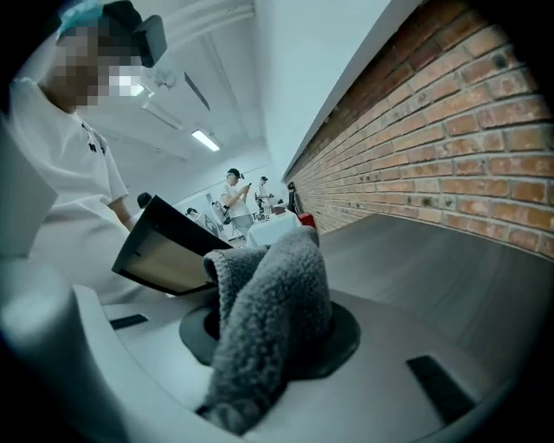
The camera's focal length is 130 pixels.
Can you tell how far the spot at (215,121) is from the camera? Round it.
Depth: 247 centimeters.
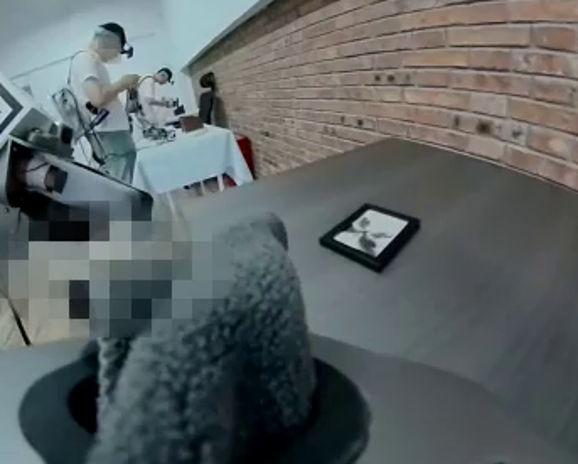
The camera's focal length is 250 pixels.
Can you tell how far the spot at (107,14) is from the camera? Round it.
Depth: 222 centimeters.
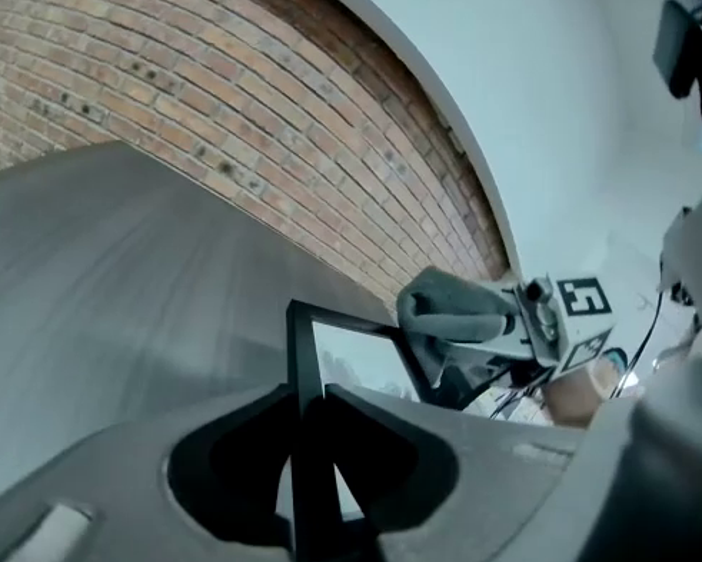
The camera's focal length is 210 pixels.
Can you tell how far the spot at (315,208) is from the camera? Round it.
Depth: 71 centimeters.
